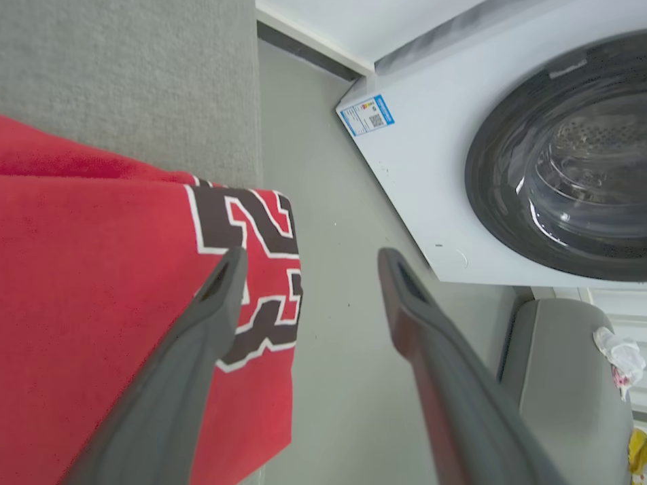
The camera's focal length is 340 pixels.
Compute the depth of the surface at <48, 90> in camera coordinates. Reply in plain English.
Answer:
I'd say 5in.
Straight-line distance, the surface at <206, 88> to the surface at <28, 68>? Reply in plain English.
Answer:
4in or so.
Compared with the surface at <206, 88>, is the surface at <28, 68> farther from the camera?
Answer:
No.
